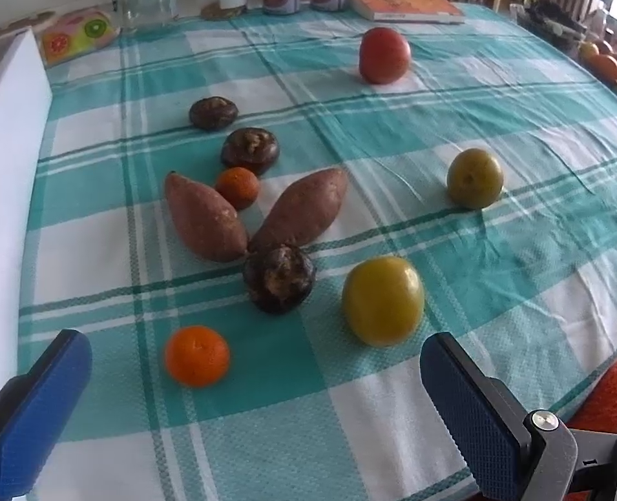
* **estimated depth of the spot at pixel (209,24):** 531 mm
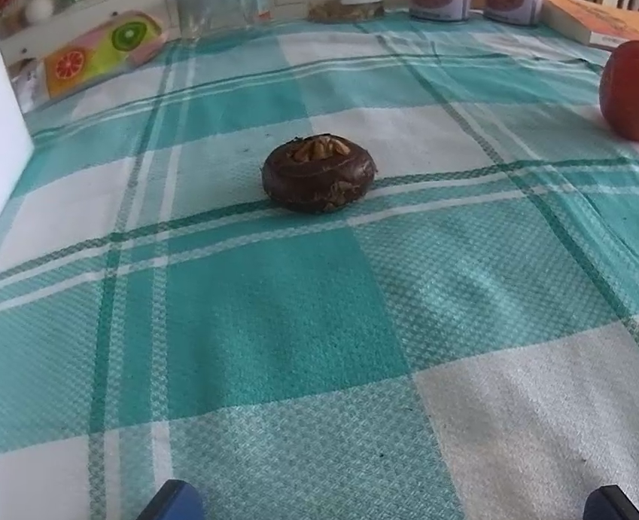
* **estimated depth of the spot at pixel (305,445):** 116 mm
